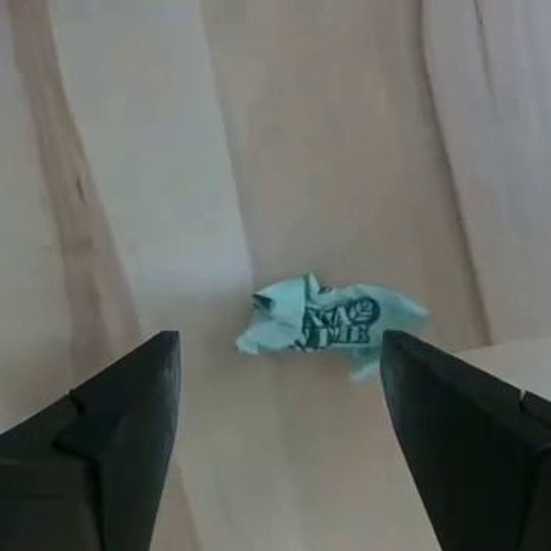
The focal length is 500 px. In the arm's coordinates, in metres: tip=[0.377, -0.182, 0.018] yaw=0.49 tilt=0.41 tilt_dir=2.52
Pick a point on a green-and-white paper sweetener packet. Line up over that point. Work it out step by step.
Green-and-white paper sweetener packet: pixel (314, 319)
Going straight down, the gripper lands at: (300, 349)
Offset right in the picture ≈ 0.003 m
Offset up in the picture ≈ 0.008 m
Picture right, in the arm's axes = (cos(yaw), sin(yaw)) = (cos(0.49), sin(0.49)) = (0.882, 0.471)
Picture up, in the arm's axes = (-sin(yaw), cos(yaw)) = (-0.471, 0.882)
Move = offset right × picture right + offset up × picture up = 0.003 × (0.882, 0.471) + 0.008 × (-0.471, 0.882) = (-0.001, 0.008) m
Target = tip + move = (0.377, -0.182) + (-0.001, 0.008) = (0.376, -0.174) m
Length of the move = √((-0.001)² + 0.008²) = 0.008 m
Lined up before moving (within 0.02 m)? 0.008 < 0.02, so yes
